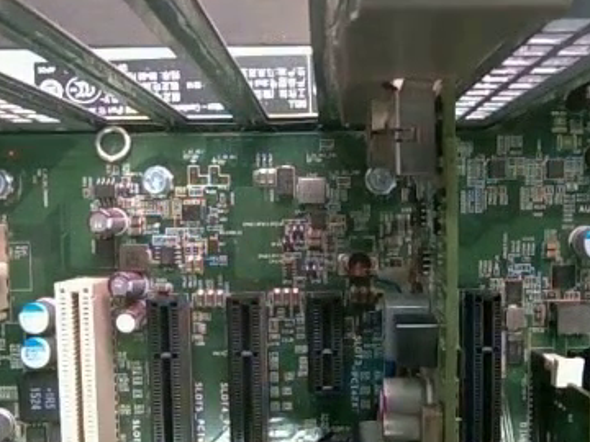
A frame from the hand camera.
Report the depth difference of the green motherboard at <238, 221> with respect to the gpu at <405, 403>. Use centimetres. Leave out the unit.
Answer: 5.8
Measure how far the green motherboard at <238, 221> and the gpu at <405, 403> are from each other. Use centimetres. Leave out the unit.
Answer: 7.5
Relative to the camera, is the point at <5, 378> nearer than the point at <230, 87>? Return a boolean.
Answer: False
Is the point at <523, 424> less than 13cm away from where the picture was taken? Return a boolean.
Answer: False
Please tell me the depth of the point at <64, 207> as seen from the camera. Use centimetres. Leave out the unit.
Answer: 17.5
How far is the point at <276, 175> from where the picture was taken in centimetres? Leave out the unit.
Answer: 17.1
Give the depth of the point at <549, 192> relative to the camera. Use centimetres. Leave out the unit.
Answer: 16.8
